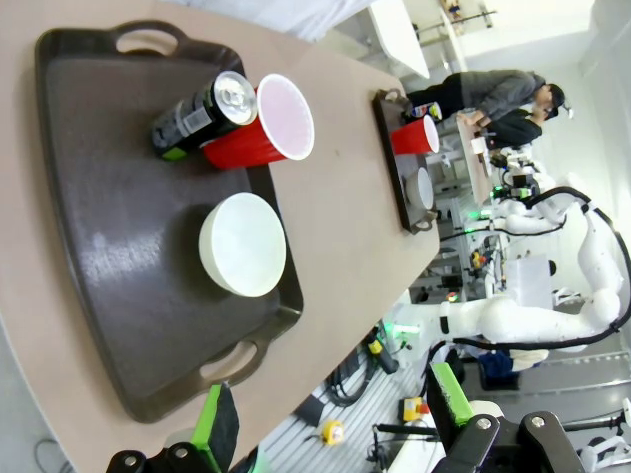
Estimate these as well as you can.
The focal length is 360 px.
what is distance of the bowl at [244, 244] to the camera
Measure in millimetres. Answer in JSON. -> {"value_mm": 383}
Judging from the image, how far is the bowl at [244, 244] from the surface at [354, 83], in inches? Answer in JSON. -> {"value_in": 23.3}
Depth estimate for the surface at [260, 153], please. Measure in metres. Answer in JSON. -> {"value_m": 0.383}
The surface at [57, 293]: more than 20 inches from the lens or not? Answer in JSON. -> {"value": false}
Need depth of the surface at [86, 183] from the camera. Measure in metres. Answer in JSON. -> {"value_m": 0.287}
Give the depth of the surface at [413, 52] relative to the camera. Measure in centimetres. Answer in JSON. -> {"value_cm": 151.1}
